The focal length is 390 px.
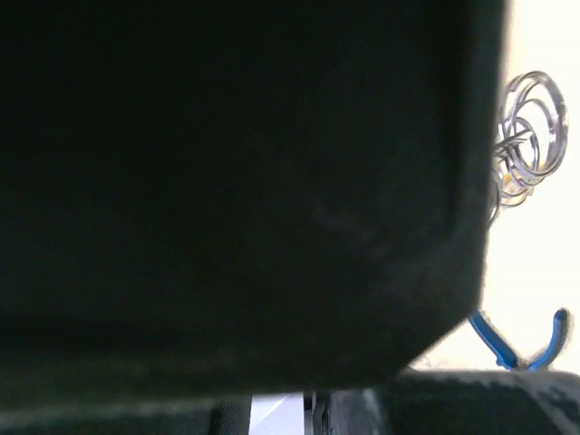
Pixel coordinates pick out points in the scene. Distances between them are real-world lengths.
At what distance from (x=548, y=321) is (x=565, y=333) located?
0.065 feet

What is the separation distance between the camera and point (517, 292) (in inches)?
16.77

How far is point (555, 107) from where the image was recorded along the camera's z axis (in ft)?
0.961

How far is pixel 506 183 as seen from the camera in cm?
36.9

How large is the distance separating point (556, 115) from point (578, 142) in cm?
2.7

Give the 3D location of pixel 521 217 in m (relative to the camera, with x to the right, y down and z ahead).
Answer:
(0.233, 0.000, 0.379)

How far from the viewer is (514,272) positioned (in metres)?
0.417

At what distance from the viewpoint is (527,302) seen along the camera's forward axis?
422 millimetres

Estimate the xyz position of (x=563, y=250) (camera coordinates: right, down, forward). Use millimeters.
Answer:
(265, 32, 362)

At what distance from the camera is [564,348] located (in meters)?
0.413

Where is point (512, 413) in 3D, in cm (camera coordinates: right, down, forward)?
(1.8, 1.6, 3.1)

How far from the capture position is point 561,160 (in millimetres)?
313

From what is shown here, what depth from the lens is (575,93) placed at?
0.906 feet

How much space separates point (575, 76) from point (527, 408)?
0.325 metres

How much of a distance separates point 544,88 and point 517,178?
0.089 meters

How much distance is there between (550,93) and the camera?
29.1 centimetres
